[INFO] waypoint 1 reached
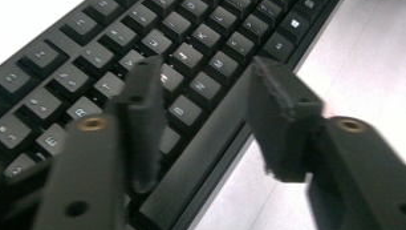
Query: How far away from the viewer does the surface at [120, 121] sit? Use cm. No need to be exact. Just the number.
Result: 8
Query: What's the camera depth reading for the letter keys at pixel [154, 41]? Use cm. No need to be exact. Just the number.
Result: 16
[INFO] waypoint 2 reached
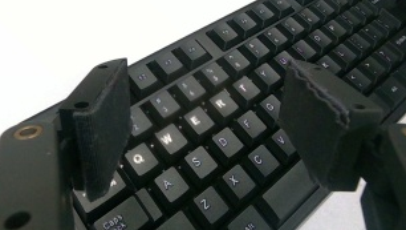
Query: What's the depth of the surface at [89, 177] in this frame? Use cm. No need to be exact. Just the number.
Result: 8
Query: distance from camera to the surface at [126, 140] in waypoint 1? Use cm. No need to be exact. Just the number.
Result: 8
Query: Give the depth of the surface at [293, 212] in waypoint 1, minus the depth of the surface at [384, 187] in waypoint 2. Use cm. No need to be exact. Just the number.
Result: 9
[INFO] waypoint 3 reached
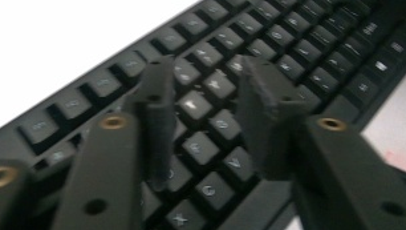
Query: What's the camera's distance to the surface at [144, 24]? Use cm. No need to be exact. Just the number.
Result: 20
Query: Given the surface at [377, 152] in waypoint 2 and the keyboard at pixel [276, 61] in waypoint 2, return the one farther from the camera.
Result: keyboard at pixel [276, 61] in waypoint 2
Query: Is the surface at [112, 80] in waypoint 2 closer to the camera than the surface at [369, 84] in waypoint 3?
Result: Yep.
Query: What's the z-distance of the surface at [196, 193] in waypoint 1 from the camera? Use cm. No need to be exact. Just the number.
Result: 14
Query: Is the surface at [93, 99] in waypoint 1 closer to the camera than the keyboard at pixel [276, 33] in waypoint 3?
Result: Yep.
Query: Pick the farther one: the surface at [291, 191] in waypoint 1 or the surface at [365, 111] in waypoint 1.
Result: surface at [365, 111] in waypoint 1
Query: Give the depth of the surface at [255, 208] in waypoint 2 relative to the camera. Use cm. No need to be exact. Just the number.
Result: 14
